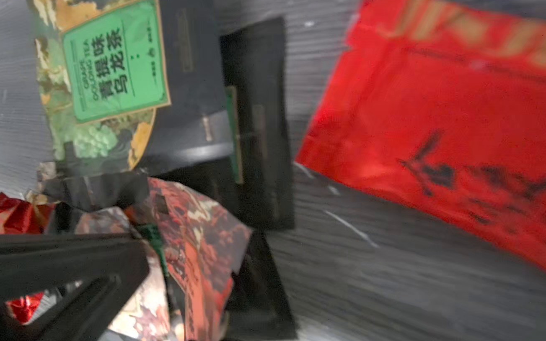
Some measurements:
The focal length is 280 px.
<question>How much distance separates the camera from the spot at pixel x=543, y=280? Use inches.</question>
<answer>3.8 in</answer>
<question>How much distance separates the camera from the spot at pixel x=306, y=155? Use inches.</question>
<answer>4.2 in</answer>
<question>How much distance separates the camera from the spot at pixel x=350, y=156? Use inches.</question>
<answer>3.9 in</answer>
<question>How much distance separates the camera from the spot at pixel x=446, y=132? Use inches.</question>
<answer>3.5 in</answer>
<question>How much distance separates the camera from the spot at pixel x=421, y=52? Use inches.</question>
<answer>3.5 in</answer>
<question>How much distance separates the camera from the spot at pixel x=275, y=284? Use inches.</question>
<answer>5.0 in</answer>
